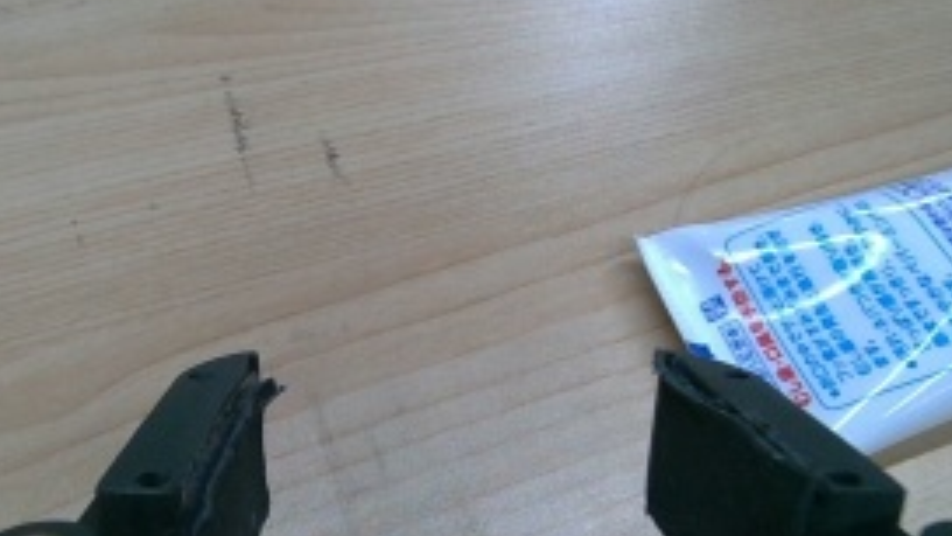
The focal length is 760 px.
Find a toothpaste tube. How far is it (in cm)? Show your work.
Pixel: (915, 296)
Endpoints: (880, 192), (934, 424)
Apparent size = √((934 − 880)² + (424 − 192)²) = 238 px
True size ≈ 4.8 cm
Depth = focal length × true size / apparent size = 760 × 4.8 / 238 = 15.3 cm
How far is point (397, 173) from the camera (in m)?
0.187
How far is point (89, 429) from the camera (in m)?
0.156
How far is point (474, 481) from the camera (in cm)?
14.8
